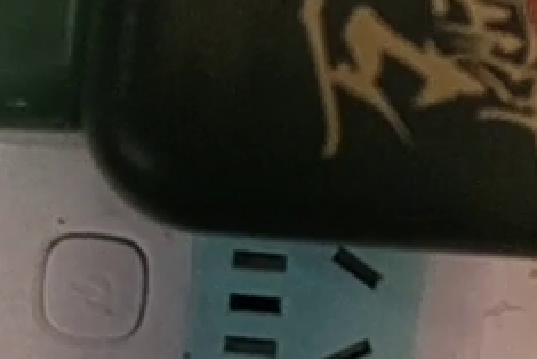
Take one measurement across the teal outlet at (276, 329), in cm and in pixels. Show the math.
Physical size ≈ 3.3 cm
Opposite edges: (189, 322), (414, 342)
Apparent size = √((414 − 189)² + (342 − 322)²) = 226 px
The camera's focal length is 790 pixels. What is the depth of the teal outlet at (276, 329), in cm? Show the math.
Depth = focal length × physical size ÷ apparent size = 790 × 3.3 ÷ 226 = 11.5 cm
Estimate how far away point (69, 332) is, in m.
0.113
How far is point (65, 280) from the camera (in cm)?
11.3
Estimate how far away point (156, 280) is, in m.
0.112
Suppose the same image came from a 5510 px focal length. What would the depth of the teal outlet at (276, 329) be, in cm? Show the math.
Depth = focal length × physical size ÷ apparent size = 5510 × 3.3 ÷ 226 = 80.5 cm
